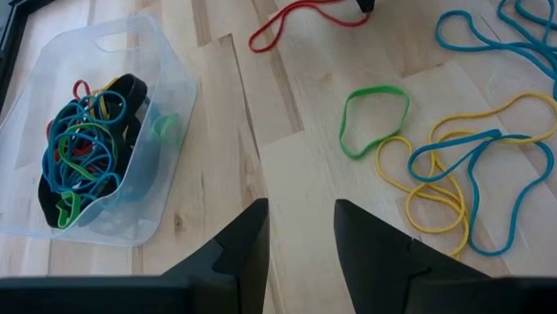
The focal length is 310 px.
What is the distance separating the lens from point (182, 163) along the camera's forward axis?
0.949 feet

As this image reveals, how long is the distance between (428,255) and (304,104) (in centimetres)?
21.7

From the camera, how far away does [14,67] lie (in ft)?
1.563

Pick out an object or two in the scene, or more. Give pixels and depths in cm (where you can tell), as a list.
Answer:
- band (286,10)
- bin (172,74): 29.8 cm

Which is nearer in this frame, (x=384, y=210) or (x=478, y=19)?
(x=384, y=210)

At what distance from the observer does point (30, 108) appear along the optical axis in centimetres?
41.5

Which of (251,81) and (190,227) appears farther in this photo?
(251,81)

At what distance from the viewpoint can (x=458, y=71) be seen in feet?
0.787

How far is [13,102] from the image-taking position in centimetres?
43.6

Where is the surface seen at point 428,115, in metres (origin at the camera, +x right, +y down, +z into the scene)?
(0.113, -0.031, 0.233)

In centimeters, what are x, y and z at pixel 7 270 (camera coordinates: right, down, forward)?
(-27.3, 11.4, 30.4)

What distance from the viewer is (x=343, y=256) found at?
95mm

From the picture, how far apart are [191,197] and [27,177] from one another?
234mm

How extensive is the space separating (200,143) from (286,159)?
0.090m

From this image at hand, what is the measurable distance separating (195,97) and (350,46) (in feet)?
0.527

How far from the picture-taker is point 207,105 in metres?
0.310

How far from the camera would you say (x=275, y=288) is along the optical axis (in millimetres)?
216

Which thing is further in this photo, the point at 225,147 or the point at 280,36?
the point at 280,36
